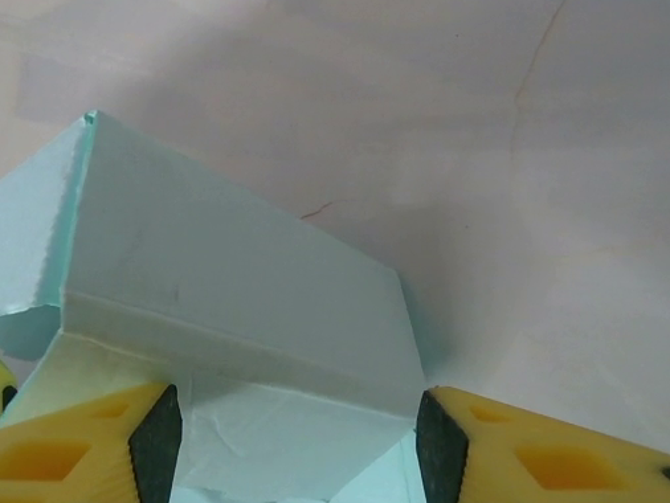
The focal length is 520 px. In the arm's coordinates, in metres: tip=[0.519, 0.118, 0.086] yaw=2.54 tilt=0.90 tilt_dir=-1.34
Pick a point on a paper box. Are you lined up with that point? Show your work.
Paper box: pixel (227, 290)
Spot straight below the gripper: (467, 361)
Offset right in the picture: about -0.015 m
Offset up in the picture: about 0.021 m
Picture right, in the arm's axes = (cos(yaw), sin(yaw)) = (cos(2.54), sin(2.54)) = (-0.824, 0.566)
Picture up, in the arm's axes = (-sin(yaw), cos(yaw)) = (-0.566, -0.824)
Move = offset right * picture right + offset up * picture up = -0.015 * (-0.824, 0.566) + 0.021 * (-0.566, -0.824) = (0.000, -0.026) m
New position = tip + move = (0.519, 0.118) + (0.000, -0.026) = (0.519, 0.092) m
Distance to move = sqrt(0.000^2 + (-0.026)^2) = 0.026 m
Lined up (within 0.02 m)? 0.026 >= 0.02, so no
